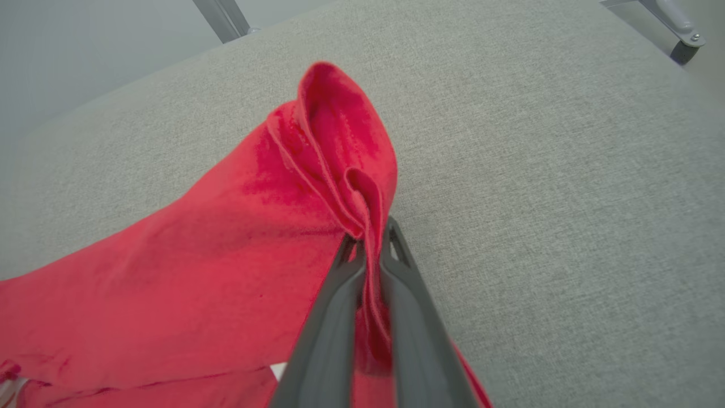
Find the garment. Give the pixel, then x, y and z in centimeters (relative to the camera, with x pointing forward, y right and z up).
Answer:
[226, 255], at (15.2, -7.4, -2.9)

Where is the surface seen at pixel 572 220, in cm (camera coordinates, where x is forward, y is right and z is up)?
(15.3, 11.8, -1.0)

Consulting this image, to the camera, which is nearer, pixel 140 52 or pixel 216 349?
pixel 216 349

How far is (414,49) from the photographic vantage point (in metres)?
0.240

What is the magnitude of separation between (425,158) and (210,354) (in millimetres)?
168

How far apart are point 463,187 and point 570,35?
16.6 cm

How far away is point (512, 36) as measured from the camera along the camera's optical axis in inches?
8.89

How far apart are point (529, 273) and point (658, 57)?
0.198 m

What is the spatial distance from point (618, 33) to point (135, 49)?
76.3cm

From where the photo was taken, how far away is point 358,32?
0.883 feet

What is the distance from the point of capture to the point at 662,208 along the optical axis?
0.480 ft

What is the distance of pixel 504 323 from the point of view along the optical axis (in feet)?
0.459

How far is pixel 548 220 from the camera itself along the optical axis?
0.512 ft

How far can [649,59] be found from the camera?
0.191 metres

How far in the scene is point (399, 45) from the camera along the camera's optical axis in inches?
9.72

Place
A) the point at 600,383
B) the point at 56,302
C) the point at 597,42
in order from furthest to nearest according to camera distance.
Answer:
1. the point at 597,42
2. the point at 56,302
3. the point at 600,383

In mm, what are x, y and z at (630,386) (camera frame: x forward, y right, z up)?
(119, 122, -83)

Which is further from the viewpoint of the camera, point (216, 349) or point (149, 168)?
point (149, 168)
